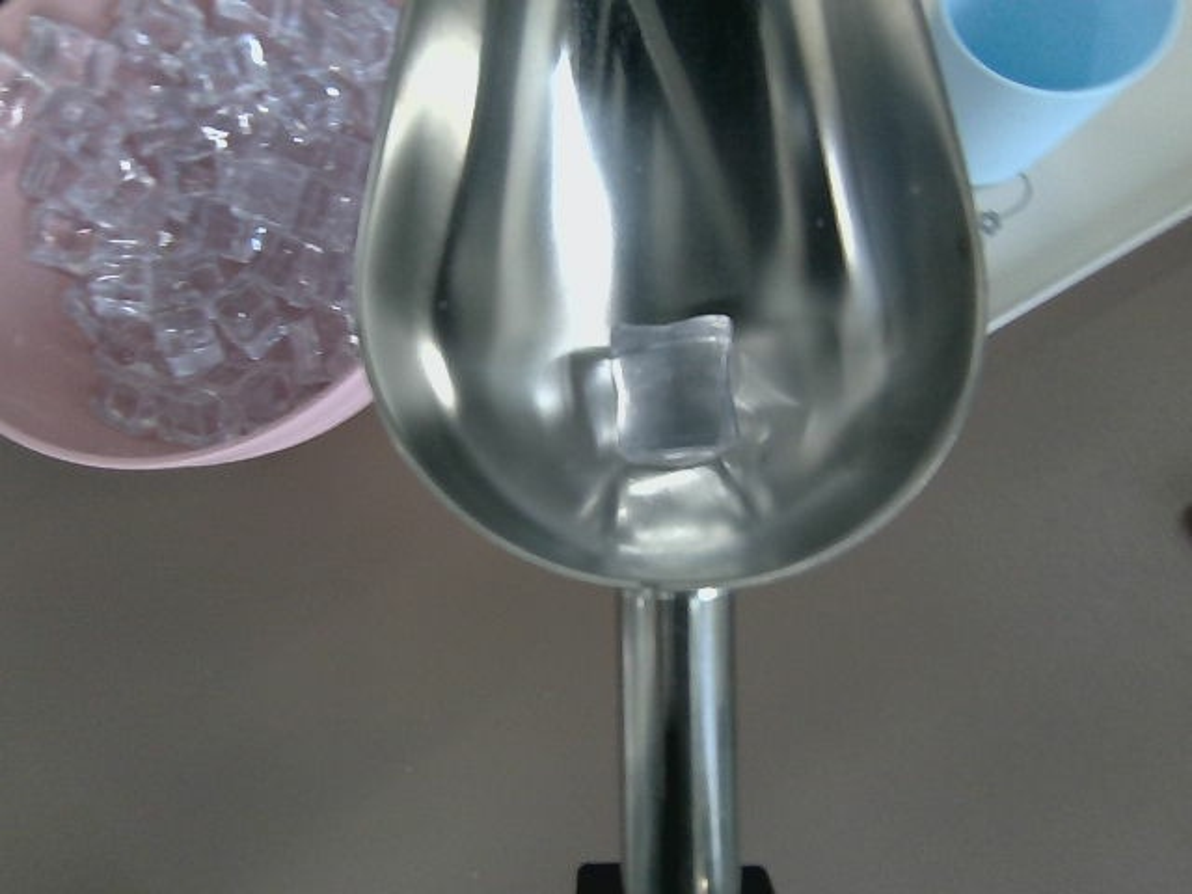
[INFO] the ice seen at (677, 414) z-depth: 13.8 cm
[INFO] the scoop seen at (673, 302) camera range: 14.8 cm
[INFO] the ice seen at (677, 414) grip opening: 1.8 cm
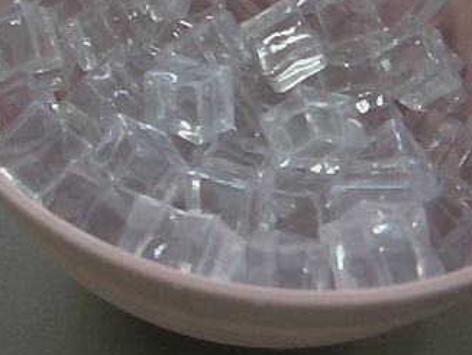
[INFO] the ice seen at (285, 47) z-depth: 24.3 cm
